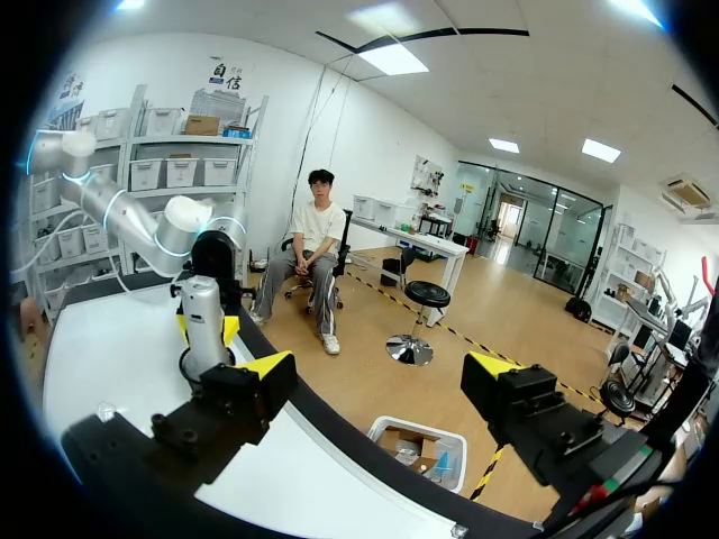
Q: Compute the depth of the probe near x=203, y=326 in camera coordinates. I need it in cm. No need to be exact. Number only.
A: 21
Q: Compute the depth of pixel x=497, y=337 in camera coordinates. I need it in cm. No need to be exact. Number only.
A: 213
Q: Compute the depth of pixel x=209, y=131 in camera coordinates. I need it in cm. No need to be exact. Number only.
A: 127
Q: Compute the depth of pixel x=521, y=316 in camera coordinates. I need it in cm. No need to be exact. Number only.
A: 274
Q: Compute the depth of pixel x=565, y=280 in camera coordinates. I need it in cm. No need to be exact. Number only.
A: 448
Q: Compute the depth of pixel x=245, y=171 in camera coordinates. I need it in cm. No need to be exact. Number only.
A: 195
